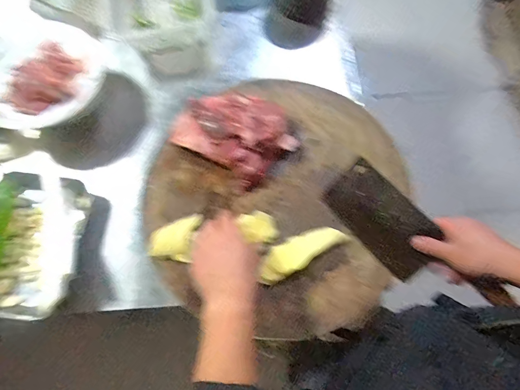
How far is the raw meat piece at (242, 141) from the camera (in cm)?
60.6
